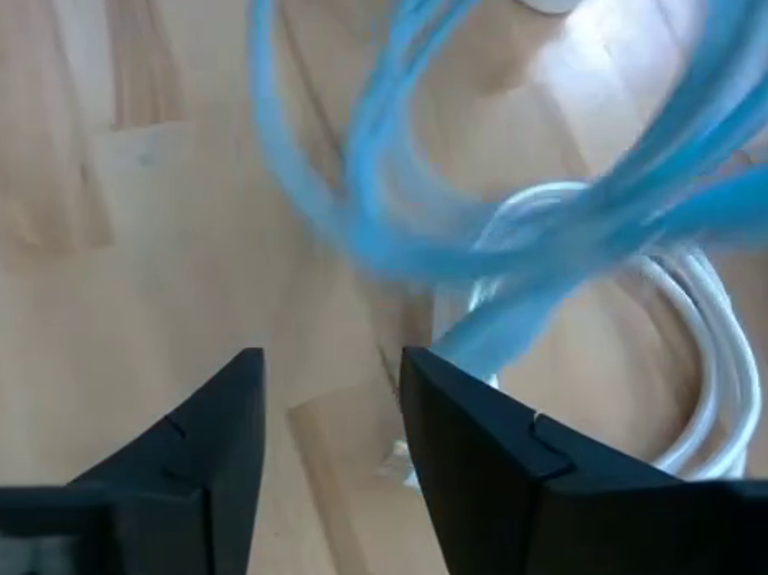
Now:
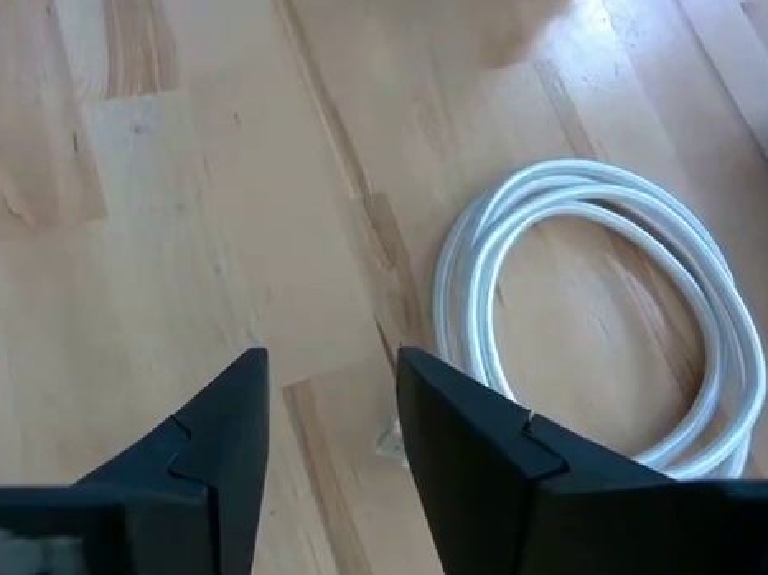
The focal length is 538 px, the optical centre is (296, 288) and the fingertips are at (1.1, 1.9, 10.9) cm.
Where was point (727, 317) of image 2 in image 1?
[723, 337]
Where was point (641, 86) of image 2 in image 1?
[635, 109]
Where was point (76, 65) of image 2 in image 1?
[84, 98]
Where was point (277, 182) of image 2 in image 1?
[278, 208]
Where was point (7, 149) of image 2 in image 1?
[19, 181]
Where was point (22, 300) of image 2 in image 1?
[35, 327]
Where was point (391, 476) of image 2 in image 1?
[395, 493]
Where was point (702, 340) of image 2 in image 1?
[699, 360]
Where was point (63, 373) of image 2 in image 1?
[73, 396]
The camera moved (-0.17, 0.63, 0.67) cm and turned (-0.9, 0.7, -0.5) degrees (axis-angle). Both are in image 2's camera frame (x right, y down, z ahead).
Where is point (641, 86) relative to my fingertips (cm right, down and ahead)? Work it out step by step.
Same point in image 1: (635, 109)
Lens distortion: small
Corrected for the turn = (635, 109) rotated by (0.9, -0.7, 0.5) degrees = (629, 104)
Parallax in y = 104 − 86 = 18 px
Pixels from centre = 104 − 288 = -184 px
Depth = (focal length × move down − pixels from centre × move ahead) ÷ parallax = (538 × 0.63 − (-184) × 0.67) ÷ 18 = (338.94 − (-123.28)) ÷ 18 = 462.22 ÷ 18 = 25.7 cm
Right of the camera ≈ 16.8 cm
Down from the camera ≈ -9.8 cm
Offset = (right, down, depth) − fingertips = (16.8, -9.8, 25.7) − (1.1, 1.9, 10.9) = (15.7, -11.7, 14.8) cm
If I closed now, would that point be between the fingertips? no
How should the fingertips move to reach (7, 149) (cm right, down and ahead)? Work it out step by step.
Same point in image 1: (19, 181)
Lens distortion: small
Corrected for the turn = (19, 181) rotated by (0.9, -0.7, 0.5) degrees = (11, 169)
Parallax in y = 169 − 149 = 20 px
Pixels from centre = 169 − 288 = -119 px
Depth = (focal length × move down − pixels from centre × move ahead) ÷ parallax = (538 × 0.63 − (-119) × 0.67) ÷ 20 = (338.94 − (-79.73)) ÷ 20 = 418.67 ÷ 20 = 20.9 cm
Right of the camera = (x − centre x) × depth ÷ focal length = (7 − 296) × 20.9 ÷ 538 = -11.2 cm
Down from the camera = (y − centre y) × depth ÷ focal length = (149 − 288) × 20.9 ÷ 538 = -5.4 cm
Offset = (right, down, depth) − fingertips = (-11.2, -5.4, 20.9) − (1.1, 1.9, 10.9) = (-12.3, -7.3, 10.0) cm
If I closed now, would that point be between the fingertips? no
